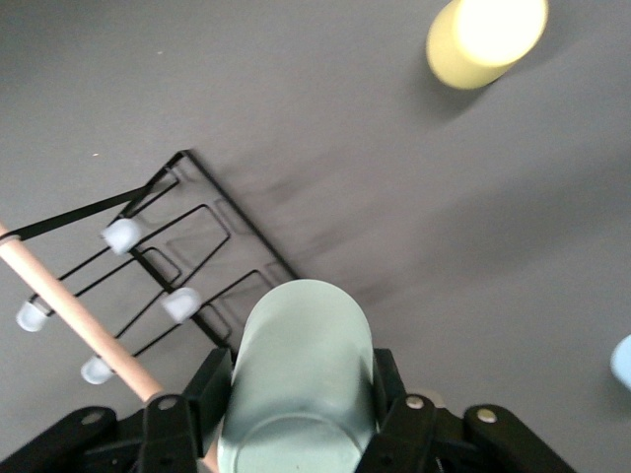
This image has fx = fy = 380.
the grey-green cup seen at (301, 325) range from camera = 15.6 cm
camera-to-spot at (526, 201) distance = 36.0 cm
measured distance the yellow cup seen at (487, 34) to the spot at (526, 201) = 17.1 cm
point-to-point distance the grey-green cup seen at (301, 325)–the spot at (558, 440) = 44.6 cm
depth at the yellow cup seen at (487, 34) = 25.2 cm
